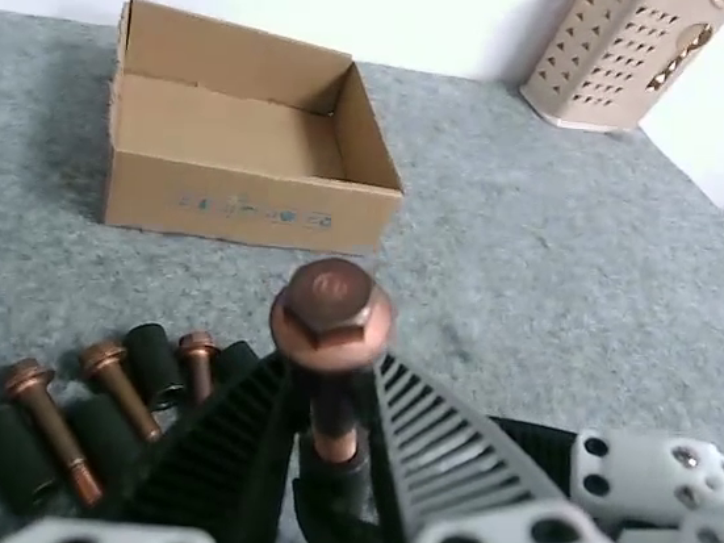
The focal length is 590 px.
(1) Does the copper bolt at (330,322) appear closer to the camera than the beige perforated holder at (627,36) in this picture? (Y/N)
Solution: Y
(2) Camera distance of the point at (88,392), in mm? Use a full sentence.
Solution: The camera is separated from the point at (88,392) by 267 mm.
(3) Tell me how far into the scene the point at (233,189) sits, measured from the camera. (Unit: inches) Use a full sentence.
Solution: The range from the camera to the point at (233,189) is 12.9 in.
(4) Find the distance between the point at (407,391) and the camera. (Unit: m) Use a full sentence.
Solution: Measured from the camera, the point at (407,391) is 0.110 m away.
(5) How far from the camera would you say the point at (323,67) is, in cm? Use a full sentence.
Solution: The z-distance from the camera to the point at (323,67) is 45.8 cm.
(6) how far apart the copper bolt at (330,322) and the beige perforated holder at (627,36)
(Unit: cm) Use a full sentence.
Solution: The actual distance between the copper bolt at (330,322) and the beige perforated holder at (627,36) is close to 58.2 cm.
